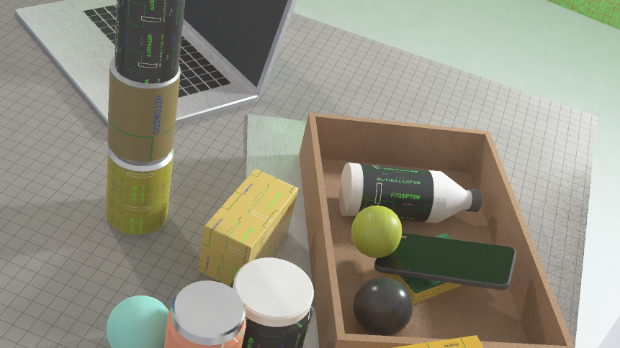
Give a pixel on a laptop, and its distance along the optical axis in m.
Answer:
(210, 51), 1.277 m

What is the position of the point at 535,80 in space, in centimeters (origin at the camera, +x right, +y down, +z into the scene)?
(74.4, -30.8, 265.9)

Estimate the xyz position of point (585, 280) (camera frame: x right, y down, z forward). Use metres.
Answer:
(0.673, 0.260, 1.972)

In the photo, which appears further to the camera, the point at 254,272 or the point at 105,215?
the point at 105,215

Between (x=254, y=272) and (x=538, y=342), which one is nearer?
(x=254, y=272)

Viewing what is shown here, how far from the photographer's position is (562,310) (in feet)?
3.295

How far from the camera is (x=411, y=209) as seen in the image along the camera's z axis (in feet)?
3.369

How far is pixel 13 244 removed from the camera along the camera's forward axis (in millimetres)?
919

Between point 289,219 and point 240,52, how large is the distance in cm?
34.3

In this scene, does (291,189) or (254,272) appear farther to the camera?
(291,189)

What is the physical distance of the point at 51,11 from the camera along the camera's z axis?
4.191 feet

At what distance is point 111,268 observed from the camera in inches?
36.21

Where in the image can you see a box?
(247, 226)

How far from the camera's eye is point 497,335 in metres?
0.946

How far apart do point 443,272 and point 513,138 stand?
0.423m

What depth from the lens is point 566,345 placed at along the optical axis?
0.858 meters

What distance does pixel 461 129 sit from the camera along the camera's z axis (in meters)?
1.127

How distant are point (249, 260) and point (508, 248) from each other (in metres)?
0.306

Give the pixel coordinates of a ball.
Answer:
[382, 306]

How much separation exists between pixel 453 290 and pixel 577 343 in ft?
3.133
